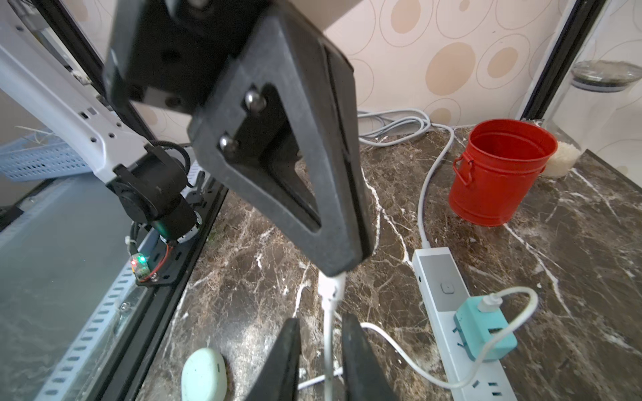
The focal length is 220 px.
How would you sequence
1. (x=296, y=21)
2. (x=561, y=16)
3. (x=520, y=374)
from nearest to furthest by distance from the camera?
(x=296, y=21), (x=520, y=374), (x=561, y=16)

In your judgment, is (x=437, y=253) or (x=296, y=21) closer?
(x=296, y=21)

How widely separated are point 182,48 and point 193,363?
0.962ft

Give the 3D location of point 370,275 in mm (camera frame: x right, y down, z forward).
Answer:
(72, 99, 315)

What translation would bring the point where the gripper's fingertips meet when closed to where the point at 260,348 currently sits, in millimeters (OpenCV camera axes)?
(-73, 119, 179)

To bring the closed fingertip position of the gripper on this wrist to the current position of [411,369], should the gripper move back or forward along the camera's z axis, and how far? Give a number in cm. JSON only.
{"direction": "forward", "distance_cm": 14.5}

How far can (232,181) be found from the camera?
0.310 ft

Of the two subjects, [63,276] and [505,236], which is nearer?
[505,236]

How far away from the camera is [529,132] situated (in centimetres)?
30.9

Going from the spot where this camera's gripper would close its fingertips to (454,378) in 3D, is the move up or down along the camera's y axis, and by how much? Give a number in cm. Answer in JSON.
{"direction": "down", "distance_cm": 10.8}

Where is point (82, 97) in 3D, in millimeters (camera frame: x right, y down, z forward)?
(-287, -115, 271)

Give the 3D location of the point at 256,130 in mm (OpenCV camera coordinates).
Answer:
(-26, -26, 91)

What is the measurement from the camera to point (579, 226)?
321 millimetres

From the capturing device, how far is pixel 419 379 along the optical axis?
0.234 metres

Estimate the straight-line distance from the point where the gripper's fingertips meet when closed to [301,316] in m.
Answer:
0.218

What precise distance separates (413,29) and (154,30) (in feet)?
1.796

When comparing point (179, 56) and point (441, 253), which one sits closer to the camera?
point (179, 56)

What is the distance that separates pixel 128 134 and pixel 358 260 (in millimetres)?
368

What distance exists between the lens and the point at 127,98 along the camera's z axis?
82mm

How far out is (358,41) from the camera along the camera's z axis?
48.4 cm

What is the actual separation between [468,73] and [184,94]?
627mm

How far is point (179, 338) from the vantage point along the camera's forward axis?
295 mm

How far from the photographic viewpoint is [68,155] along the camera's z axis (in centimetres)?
57.6

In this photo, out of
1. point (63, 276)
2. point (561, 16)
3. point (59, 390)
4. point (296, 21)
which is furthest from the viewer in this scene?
point (561, 16)

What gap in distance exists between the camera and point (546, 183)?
0.381 m

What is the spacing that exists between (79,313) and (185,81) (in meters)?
0.448

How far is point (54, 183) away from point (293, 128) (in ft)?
2.913
